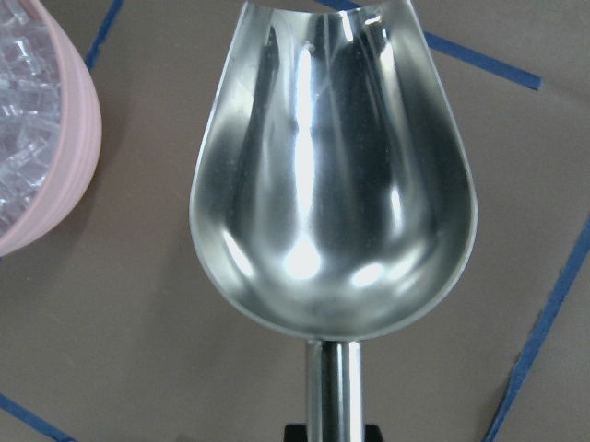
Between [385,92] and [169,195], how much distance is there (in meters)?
0.204

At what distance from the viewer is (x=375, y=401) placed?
30.7 centimetres

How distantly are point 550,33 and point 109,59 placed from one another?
1.095 feet

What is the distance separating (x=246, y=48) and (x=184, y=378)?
24.8 cm

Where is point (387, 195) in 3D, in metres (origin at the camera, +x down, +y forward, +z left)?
(-0.010, 0.175, -0.038)

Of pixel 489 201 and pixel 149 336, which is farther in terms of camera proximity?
pixel 149 336

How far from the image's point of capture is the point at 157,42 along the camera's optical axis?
0.338 m

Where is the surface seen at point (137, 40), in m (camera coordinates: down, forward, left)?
(-0.143, 0.340, 0.127)

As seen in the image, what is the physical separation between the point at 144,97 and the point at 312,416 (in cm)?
29.7

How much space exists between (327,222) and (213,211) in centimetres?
4.6

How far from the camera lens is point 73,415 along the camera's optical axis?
0.334 metres

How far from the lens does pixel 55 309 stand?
340 millimetres

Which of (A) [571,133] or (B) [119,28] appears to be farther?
(B) [119,28]

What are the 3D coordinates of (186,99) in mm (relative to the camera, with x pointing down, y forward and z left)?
(-94, 333, 86)

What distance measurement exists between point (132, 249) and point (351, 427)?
26.6cm

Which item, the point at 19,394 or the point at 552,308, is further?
the point at 19,394

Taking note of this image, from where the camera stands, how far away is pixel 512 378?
296 millimetres

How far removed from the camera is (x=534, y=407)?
11.53 inches

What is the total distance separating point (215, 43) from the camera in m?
0.332

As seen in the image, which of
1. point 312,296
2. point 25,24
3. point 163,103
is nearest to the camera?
point 312,296

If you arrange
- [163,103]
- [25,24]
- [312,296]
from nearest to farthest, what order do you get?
[312,296], [25,24], [163,103]

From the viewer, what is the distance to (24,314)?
1.125ft

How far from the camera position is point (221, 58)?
1.087 feet
